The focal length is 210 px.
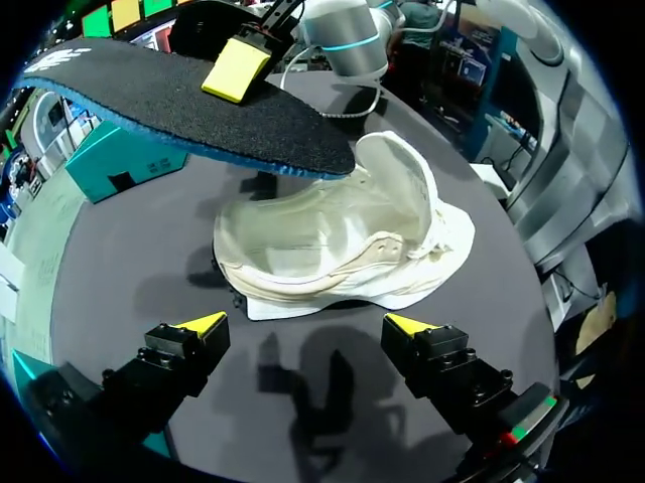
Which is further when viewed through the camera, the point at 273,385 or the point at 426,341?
the point at 273,385

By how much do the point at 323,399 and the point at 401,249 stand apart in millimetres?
160

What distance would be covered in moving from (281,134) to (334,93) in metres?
0.602

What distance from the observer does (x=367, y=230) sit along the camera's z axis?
21.2 cm

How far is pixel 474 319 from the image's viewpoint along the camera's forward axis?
7.91 inches

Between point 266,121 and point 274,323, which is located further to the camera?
point 274,323

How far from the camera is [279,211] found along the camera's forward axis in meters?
0.186

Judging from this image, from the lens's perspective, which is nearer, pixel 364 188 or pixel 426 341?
pixel 426 341

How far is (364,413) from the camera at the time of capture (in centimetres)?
15.6

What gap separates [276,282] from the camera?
14.7 centimetres

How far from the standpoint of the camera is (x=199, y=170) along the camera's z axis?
334mm

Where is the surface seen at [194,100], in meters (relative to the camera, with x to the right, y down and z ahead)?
(-0.050, -0.058, 0.063)

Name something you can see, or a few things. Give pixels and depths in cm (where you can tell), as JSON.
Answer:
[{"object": "shoe", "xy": [343, 253]}, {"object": "insole", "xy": [182, 101], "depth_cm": 5.8}]

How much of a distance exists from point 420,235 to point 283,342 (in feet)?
0.528

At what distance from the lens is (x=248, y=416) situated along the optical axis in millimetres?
151

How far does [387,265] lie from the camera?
0.493 feet

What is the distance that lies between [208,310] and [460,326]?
296mm

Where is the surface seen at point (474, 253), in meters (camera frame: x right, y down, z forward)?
(0.234, 0.018, 0.251)
